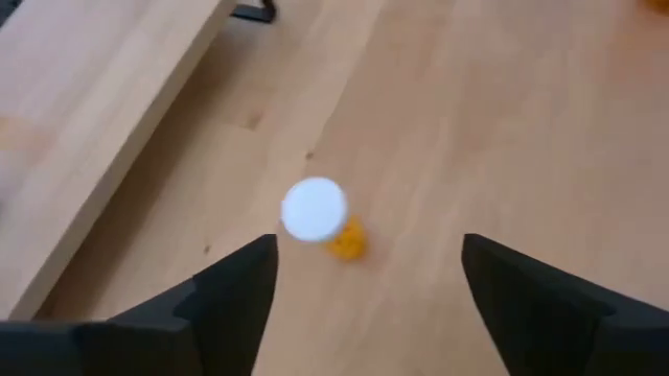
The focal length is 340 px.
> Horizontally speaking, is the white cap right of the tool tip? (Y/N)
N
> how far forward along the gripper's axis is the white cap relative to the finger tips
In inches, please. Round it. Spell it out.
one inch
